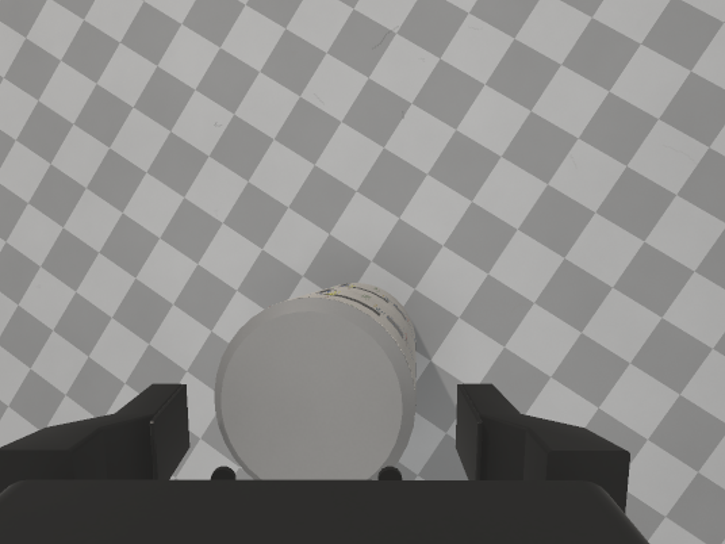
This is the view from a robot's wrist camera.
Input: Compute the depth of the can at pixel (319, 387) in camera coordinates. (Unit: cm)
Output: about 15.0 centimetres
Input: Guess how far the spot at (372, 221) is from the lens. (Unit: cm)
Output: about 27.0 centimetres
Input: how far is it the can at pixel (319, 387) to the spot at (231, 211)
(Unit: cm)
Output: about 16.0 centimetres
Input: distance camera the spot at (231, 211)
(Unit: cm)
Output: about 27.9 centimetres
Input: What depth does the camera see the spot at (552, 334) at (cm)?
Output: about 26.0 centimetres
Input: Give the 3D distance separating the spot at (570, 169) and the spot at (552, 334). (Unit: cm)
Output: about 8.8 centimetres
